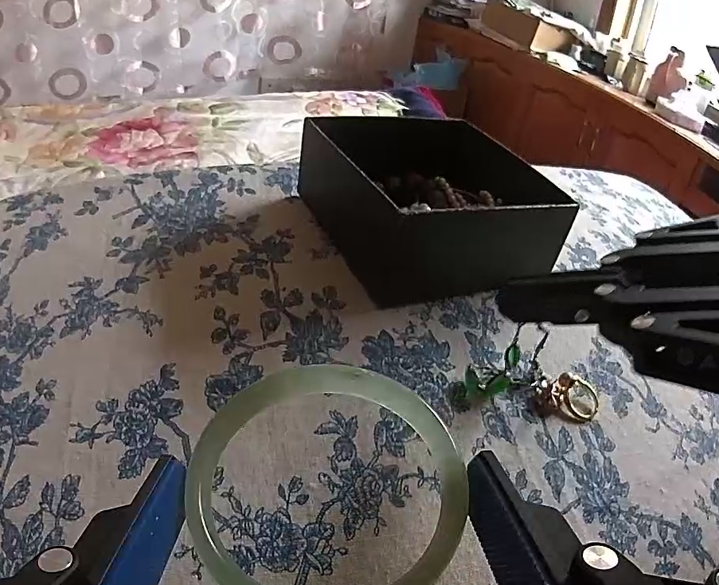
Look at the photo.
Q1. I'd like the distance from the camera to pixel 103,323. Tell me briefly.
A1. In this image, the depth of pixel 103,323 is roughly 0.211 metres.

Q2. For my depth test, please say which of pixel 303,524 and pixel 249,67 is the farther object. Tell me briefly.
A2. Looking at pixel 303,524 and pixel 249,67, the one further back is pixel 249,67.

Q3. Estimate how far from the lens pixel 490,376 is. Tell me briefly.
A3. Along the camera's viewing axis, pixel 490,376 is 0.226 metres out.

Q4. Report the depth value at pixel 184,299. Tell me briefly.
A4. The z-distance from the camera to pixel 184,299 is 0.233 metres.

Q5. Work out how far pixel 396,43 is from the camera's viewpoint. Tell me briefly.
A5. The depth of pixel 396,43 is 2.121 metres.

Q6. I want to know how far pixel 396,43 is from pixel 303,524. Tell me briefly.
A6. The distance from pixel 396,43 to pixel 303,524 is 2.349 metres.

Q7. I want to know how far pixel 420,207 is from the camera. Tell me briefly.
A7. From where the picture was taken, pixel 420,207 is about 0.308 metres away.

